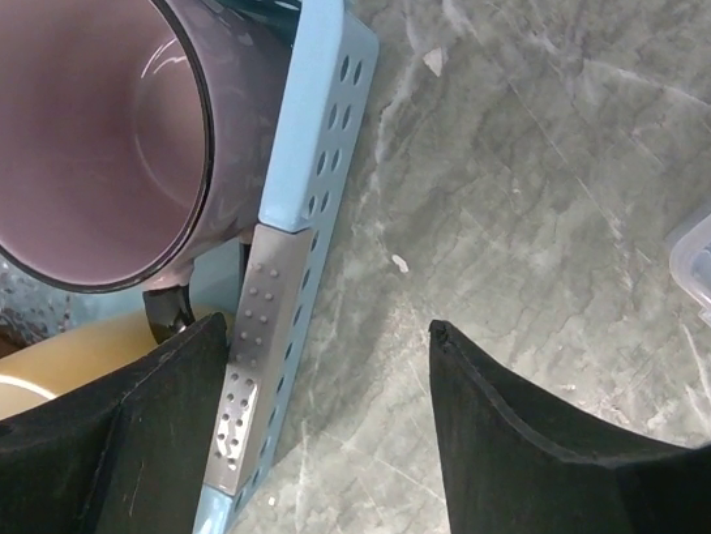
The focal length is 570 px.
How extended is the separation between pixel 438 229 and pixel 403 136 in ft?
0.120

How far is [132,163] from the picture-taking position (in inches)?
8.67

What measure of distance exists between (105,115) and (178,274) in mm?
84

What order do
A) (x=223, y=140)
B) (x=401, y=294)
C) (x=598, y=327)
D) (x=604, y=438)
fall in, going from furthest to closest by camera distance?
(x=401, y=294), (x=598, y=327), (x=223, y=140), (x=604, y=438)

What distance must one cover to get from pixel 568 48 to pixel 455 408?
0.135m

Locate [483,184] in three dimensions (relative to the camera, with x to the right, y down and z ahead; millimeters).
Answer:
(46, -29, 203)

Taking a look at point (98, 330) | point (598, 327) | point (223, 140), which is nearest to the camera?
point (223, 140)

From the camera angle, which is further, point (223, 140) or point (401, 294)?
point (401, 294)

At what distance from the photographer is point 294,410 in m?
0.247

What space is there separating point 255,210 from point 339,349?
8.5cm

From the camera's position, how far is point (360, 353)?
0.232 metres

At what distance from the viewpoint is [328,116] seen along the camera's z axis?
0.135 meters

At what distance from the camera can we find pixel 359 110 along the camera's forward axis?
195 mm

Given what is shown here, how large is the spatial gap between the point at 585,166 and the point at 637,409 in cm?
8.8

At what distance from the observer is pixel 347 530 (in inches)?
9.88

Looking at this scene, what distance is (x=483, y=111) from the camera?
0.198 m

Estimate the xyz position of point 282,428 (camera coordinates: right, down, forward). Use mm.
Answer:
(-32, 71, 251)

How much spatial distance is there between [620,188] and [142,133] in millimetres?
179

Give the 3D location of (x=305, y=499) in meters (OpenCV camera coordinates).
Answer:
(-0.022, 0.104, 0.255)

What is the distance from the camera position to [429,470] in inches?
9.16

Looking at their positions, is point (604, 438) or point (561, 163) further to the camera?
point (561, 163)

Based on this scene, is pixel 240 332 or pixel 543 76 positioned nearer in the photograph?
pixel 240 332

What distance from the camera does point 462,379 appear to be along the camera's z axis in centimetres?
10.3
